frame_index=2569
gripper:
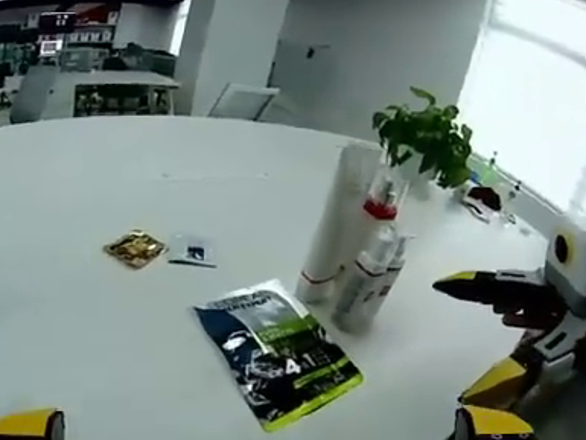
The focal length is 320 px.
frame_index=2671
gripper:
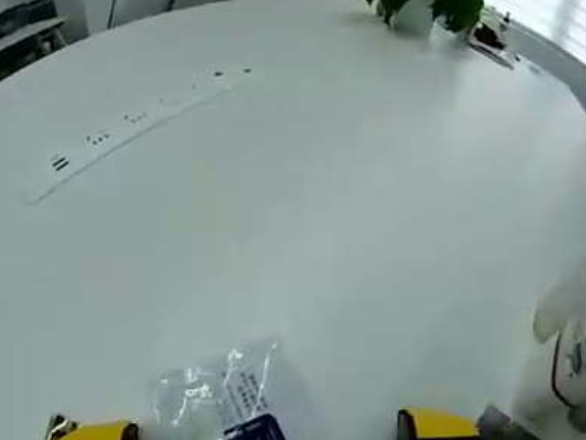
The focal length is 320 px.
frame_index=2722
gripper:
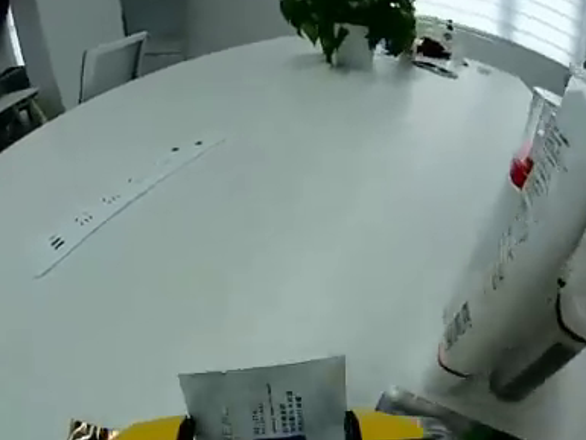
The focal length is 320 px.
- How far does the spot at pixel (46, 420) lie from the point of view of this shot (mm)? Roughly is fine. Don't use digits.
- One hundred thirty-eight millimetres
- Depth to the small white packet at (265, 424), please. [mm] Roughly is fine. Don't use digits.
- One hundred five millimetres
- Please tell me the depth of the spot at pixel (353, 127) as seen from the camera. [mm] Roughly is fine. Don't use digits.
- Four hundred sixty-nine millimetres
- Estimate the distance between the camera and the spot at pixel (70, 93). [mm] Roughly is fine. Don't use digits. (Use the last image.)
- One thousand nine hundred seventy-six millimetres
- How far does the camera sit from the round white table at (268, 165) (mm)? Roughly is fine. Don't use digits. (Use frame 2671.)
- Two hundred twenty-seven millimetres
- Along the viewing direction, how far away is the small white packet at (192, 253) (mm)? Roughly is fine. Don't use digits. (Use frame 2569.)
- Three hundred ninety-six millimetres
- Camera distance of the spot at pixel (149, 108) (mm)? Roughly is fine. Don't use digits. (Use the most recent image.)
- Five hundred eighty-nine millimetres
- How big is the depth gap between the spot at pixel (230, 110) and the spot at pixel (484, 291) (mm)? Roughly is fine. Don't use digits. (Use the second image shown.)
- One hundred thirteen millimetres
